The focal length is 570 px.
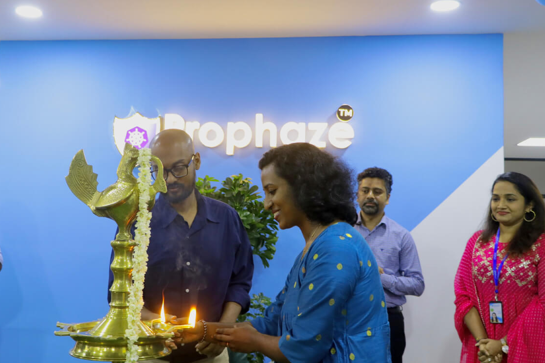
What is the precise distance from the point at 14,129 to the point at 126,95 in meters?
1.00

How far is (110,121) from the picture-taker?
4585 mm

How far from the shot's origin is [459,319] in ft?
11.1

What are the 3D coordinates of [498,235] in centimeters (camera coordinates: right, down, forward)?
(131, 32, 340)

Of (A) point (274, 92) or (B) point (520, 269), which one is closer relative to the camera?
(B) point (520, 269)

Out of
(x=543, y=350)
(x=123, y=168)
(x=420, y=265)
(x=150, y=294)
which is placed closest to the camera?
(x=123, y=168)

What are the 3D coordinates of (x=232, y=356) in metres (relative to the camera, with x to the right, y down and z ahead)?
(-0.27, 1.19, 3.85)

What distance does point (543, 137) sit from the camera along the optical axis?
31.7 ft

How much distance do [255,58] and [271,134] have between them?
647mm

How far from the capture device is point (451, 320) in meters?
4.32

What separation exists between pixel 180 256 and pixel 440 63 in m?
3.05

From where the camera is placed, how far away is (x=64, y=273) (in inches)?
177

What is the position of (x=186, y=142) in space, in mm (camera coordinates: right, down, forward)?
(-339, -153, 2214)

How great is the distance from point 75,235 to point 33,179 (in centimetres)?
60

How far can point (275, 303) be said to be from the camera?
200 cm

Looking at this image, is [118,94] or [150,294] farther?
[118,94]

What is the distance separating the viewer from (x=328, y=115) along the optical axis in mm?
4527

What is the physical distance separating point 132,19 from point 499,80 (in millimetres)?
2837

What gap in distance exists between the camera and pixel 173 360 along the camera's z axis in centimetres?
224

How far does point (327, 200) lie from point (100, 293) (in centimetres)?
318

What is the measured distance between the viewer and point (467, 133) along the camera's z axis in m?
4.45

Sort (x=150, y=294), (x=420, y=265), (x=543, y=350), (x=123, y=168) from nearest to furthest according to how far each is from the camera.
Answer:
(x=123, y=168)
(x=150, y=294)
(x=543, y=350)
(x=420, y=265)

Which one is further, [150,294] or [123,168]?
[150,294]
